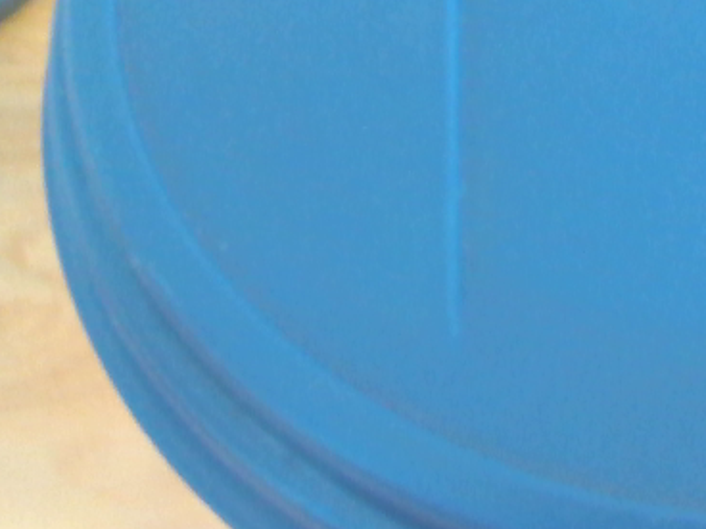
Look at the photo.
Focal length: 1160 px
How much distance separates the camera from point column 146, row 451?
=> 36.0 centimeters
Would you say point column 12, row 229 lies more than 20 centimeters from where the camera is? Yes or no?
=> yes
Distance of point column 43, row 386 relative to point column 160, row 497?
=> 5.3 centimeters
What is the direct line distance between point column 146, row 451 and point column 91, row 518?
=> 2.5 centimeters
